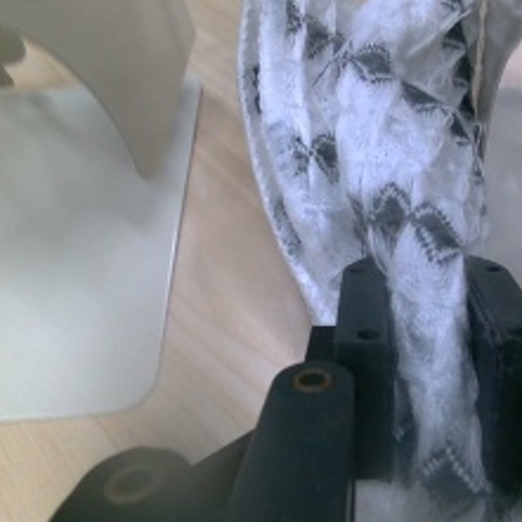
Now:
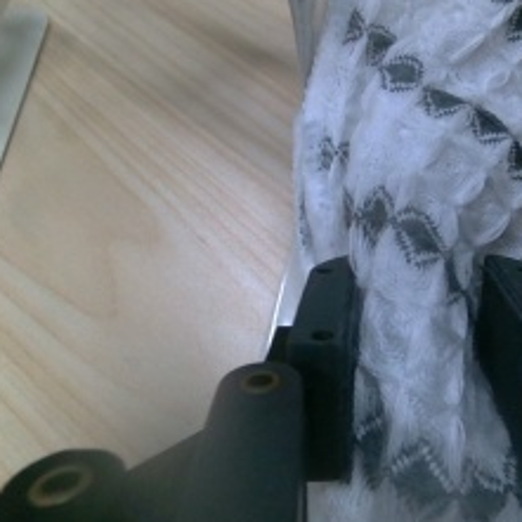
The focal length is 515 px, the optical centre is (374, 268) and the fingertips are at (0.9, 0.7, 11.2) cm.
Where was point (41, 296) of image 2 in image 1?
[232, 347]
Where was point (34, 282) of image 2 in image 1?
[224, 334]
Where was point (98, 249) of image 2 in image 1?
[273, 302]
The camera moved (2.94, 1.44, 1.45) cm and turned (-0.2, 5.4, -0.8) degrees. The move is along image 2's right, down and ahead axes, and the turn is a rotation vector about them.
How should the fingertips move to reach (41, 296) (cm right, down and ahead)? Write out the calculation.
In image 1: (232, 347)
Lens distortion: small
Without the rotation = (232, 347) rotated by (0.2, -5.4, 0.8) degrees = (177, 345)
Disparity in x = 177 - 41 = 136 px
Pixels from centre = 177 - 374 = -197 px
Depth = (focal length × move right - pixels from centre × move ahead) / disparity = (515 × 2.94 - (-197) × 1.45) / 136 = (1514.1 - (-285.65)) / 136 = 1799.75 / 136 = 13.2 cm
Right of the camera = (x - centre x) × depth / focal length = (41 - 374) × 13.2 / 515 = -8.5 cm
Down from the camera = (y - centre y) × depth / focal length = (296 - 268) × 13.2 / 515 = 0.7 cm
Offset = (right, down, depth) - fingertips = (-8.5, 0.7, 13.2) - (0.9, 0.7, 11.2) = (-9.4, 0.0, 2.0) cm
Would the fingertips close on that exact spot? no
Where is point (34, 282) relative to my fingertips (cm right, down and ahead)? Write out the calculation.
In image 1: (224, 334)
Lens distortion: small
Without the rotation = (224, 334) rotated by (0.2, -5.4, 0.8) degrees = (169, 332)
Disparity in x = 169 - 34 = 135 px
Pixels from centre = 169 - 374 = -205 px
Depth = (focal length × move right - pixels from centre × move ahead) / disparity = (515 × 2.94 - (-205) × 1.45) / 135 = (1514.1 - (-297.25)) / 135 = 1811.35 / 135 = 13.4 cm
Right of the camera = (x - centre x) × depth / focal length = (34 - 374) × 13.4 / 515 = -8.8 cm
Down from the camera = (y - centre y) × depth / focal length = (282 - 268) × 13.4 / 515 = 0.4 cm
Offset = (right, down, depth) - fingertips = (-8.8, 0.4, 13.4) - (0.9, 0.7, 11.2) = (-9.7, -0.3, 2.2) cm
Would the fingertips close on that exact spot? no
